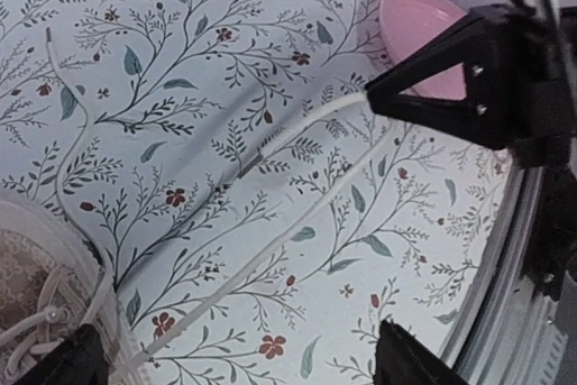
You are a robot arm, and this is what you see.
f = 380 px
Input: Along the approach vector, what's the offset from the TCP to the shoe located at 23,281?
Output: 6.7 cm
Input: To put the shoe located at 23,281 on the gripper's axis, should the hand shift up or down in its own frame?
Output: Down
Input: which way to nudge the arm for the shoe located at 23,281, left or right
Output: Left
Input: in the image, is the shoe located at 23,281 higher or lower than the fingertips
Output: Higher
